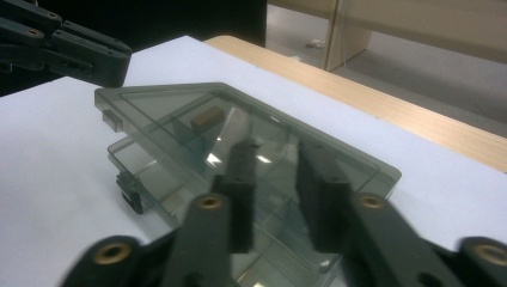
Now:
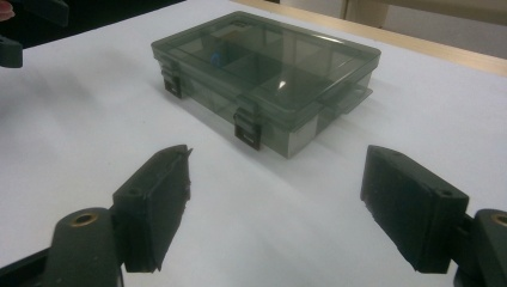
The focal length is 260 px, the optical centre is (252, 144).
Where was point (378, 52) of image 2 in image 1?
[399, 173]
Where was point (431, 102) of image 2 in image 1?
[461, 224]
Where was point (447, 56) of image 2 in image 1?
[460, 134]
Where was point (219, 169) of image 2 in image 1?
out of view
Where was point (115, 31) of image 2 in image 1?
[72, 89]
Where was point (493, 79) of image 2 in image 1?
out of view
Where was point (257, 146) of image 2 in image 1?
out of view
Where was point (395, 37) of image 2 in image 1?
[397, 103]
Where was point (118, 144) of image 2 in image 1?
out of view
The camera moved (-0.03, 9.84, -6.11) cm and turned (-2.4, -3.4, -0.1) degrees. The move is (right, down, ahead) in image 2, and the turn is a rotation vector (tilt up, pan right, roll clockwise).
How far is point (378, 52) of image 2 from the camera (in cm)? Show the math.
Match in image 1: (399, 173)
Lens distortion: small
With the camera's turn undone = (399, 173) rotated by (2.4, 3.4, 0.1) degrees = (419, 163)
Shift in y = 163 - 52 = 111 px
Pixels from centre = 163 - 144 = 19 px
Depth = (focal length * move down - pixels from centre * move ahead) / shift = (260 * 9.84 - 19 * (-6.11)) / 111 = (2558.4 - (-116.09)) / 111 = 2674.49 / 111 = 24.1 cm
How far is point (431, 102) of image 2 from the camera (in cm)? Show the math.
Match in image 1: (461, 224)
Lens distortion: small
With the camera's turn undone = (461, 224) rotated by (2.4, 3.4, 0.1) degrees = (485, 216)
Shift in y = 216 - 102 = 114 px
Pixels from centre = 216 - 144 = 72 px
Depth = (focal length * move down - pixels from centre * move ahead) / shift = (260 * 9.84 - 72 * (-6.11)) / 114 = (2558.4 - (-439.92)) / 114 = 2998.32 / 114 = 26.3 cm
